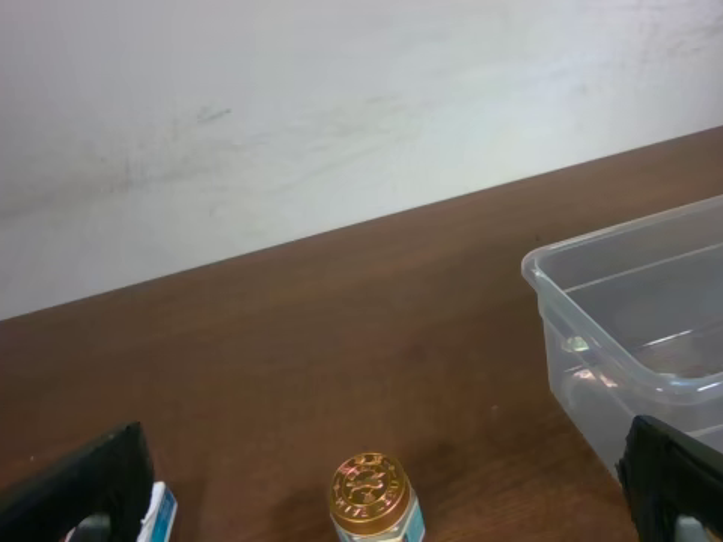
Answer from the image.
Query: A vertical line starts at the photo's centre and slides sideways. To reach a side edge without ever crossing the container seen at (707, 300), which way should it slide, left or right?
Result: left
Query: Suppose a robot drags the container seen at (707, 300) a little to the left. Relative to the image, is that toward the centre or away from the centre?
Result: toward the centre
